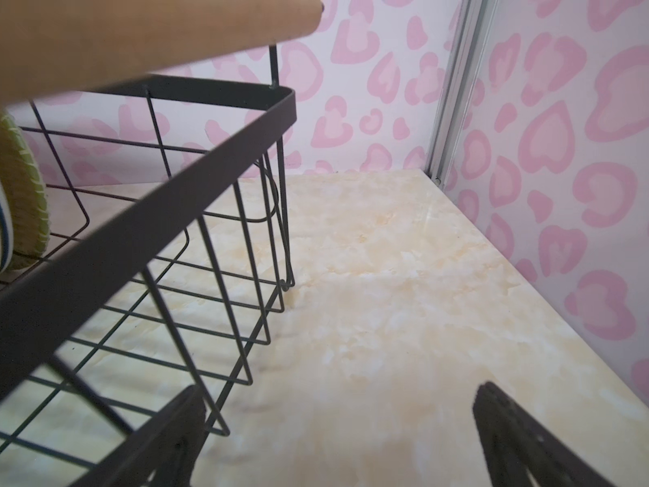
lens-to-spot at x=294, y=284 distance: 260mm
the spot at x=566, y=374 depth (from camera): 196mm
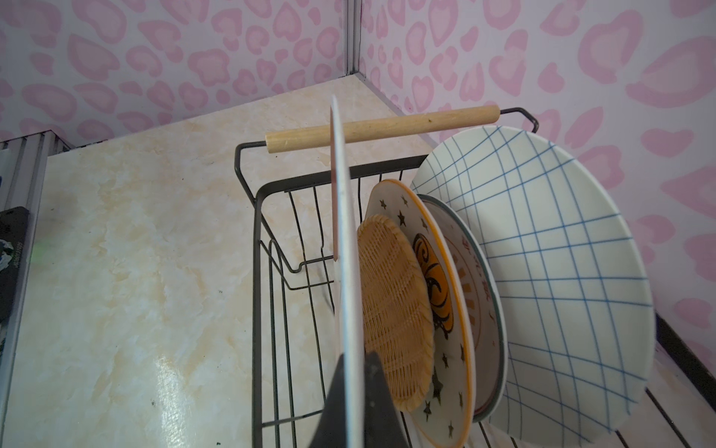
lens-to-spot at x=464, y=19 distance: 427mm
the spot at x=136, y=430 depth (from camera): 270mm
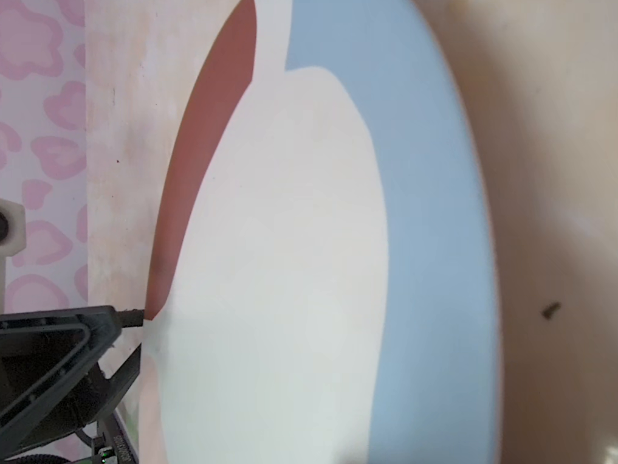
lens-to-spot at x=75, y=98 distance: 637mm
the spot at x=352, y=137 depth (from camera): 105mm
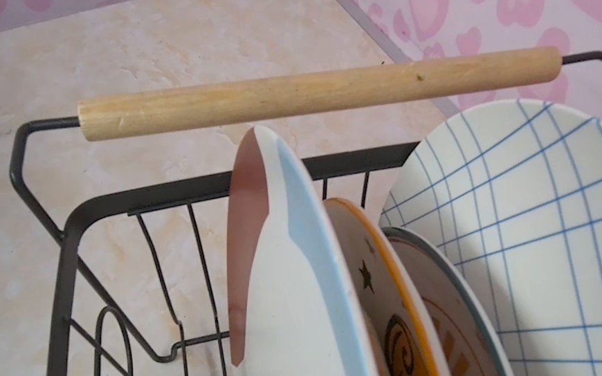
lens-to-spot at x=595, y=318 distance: 167mm
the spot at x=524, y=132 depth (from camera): 198mm
